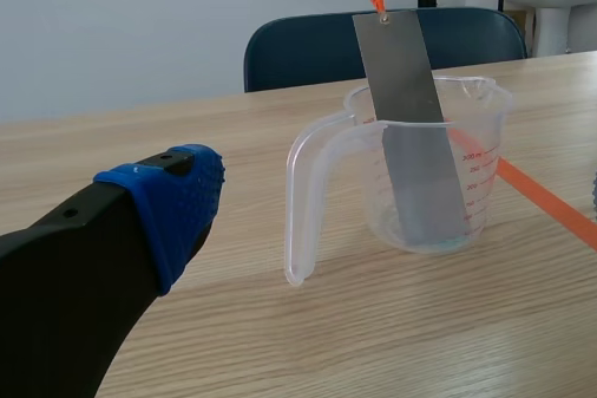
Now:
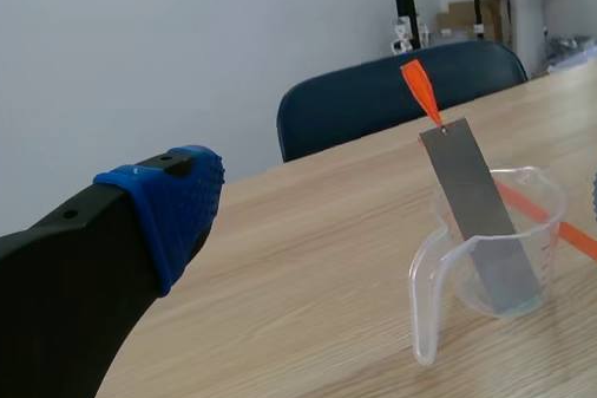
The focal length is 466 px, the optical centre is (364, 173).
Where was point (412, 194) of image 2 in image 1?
hidden
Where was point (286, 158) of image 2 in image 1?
[247, 89]
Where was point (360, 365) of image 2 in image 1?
[221, 278]
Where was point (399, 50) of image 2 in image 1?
hidden
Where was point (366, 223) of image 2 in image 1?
hidden
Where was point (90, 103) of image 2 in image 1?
[76, 27]
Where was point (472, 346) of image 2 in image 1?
[365, 277]
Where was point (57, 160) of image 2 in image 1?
[31, 80]
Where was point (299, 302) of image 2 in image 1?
hidden
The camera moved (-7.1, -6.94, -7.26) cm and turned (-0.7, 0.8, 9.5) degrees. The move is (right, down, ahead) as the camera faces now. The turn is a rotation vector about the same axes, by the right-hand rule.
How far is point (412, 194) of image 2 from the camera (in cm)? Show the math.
Match in image 1: hidden, so can't triangulate
Depth by eye ≈ 53.4 cm
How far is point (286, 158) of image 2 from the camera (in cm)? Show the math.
Match in image 1: (247, 89)
Lens distortion: small
With the camera's turn undone = (247, 89) rotated by (0.7, -0.8, -9.5) degrees = (227, 104)
Shift in x = 227 - 286 = -59 px
Pixels from centre = 227 - 364 = -137 px
Depth = (focal length * move right - pixels from centre * move ahead) / shift = (466 * (-7.1) - (-137) * (-7.26)) / (-59) = (-3308.6 - 994.62) / (-59) = -4303.22 / (-59) = 72.9 cm
